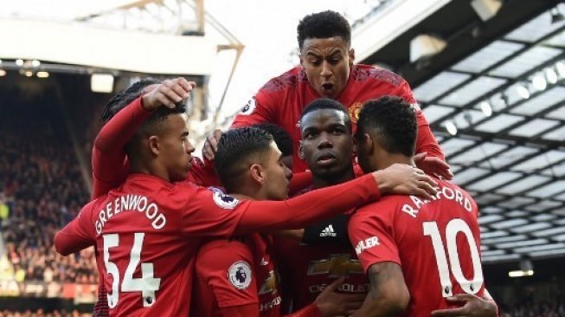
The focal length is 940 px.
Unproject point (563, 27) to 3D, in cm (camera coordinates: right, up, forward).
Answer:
(529, 246, 1772)

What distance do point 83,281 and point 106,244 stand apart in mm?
20936

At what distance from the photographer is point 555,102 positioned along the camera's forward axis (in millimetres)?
21641

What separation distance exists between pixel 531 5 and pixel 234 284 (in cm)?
1410

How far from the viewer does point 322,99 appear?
176 inches

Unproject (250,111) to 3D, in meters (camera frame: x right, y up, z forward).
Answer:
(-0.18, 0.26, 5.23)

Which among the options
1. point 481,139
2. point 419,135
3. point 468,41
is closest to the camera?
point 419,135

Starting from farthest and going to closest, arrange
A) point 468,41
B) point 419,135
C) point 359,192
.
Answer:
point 468,41 → point 419,135 → point 359,192

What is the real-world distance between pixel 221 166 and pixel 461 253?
3.65 feet

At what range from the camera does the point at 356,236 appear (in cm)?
377

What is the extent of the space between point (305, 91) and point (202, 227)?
1.52 meters

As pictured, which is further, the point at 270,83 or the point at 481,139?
the point at 481,139

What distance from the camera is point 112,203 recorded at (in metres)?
4.18

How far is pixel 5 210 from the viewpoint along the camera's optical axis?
27688 millimetres

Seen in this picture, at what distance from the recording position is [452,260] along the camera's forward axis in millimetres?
3857

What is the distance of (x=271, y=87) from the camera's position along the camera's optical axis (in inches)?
210

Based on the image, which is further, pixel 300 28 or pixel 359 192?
pixel 300 28

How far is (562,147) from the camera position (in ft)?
80.8

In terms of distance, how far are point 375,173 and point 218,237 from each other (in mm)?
708

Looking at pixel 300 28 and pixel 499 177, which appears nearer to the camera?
pixel 300 28

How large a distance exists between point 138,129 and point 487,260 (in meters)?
40.2

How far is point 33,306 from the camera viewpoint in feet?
79.7

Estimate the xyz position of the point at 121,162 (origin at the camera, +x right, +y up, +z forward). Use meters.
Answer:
(-0.73, -0.02, 4.25)
